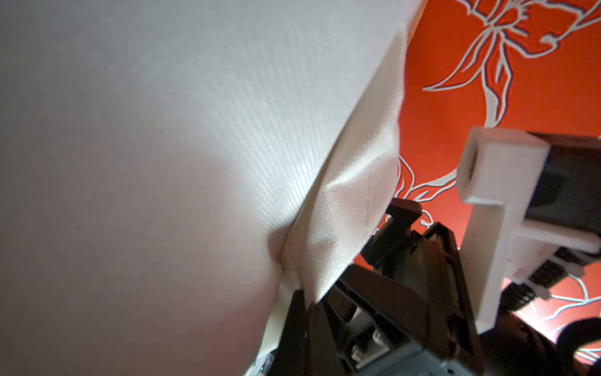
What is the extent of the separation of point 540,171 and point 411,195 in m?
0.58

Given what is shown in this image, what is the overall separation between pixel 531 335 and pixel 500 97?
52.7 cm

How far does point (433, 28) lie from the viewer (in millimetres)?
490

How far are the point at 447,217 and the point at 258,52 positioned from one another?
0.69 meters

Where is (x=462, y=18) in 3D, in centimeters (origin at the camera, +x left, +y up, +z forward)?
(-34.5, 33.4, 46.2)

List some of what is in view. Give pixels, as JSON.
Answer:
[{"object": "white fabric", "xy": [130, 163]}]

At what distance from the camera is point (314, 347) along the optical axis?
2.48 inches

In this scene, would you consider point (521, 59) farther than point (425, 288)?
Yes

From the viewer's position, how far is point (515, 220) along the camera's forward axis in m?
0.09

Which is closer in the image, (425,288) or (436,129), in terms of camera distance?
(425,288)

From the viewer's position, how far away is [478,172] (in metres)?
0.09

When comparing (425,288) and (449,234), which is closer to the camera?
(425,288)

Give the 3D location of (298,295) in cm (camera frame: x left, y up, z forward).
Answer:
(0.3, -4.3, 8.5)

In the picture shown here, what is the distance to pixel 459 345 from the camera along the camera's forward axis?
8.9cm

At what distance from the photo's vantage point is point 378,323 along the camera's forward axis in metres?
0.10

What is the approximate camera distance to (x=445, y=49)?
491mm

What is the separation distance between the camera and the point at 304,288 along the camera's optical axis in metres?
0.09
